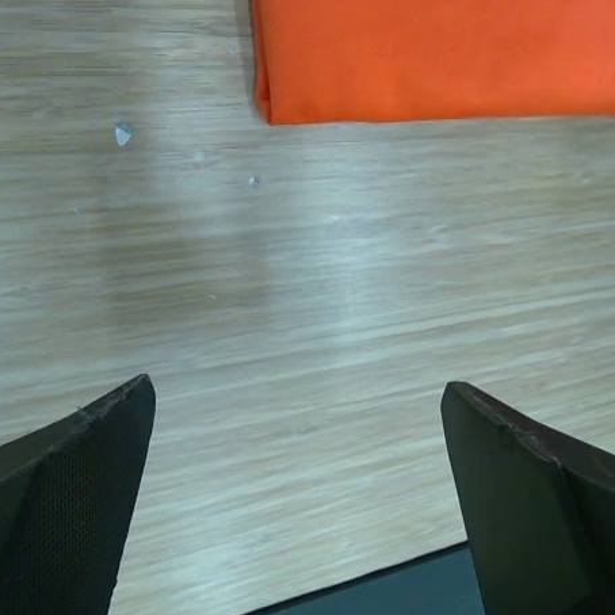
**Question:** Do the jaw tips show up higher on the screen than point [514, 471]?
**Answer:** Yep

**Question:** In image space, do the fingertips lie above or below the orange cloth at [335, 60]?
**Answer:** Below

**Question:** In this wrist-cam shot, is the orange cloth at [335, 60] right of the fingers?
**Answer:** Yep

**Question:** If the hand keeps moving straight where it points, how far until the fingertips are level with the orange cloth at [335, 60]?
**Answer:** 9.2 centimetres

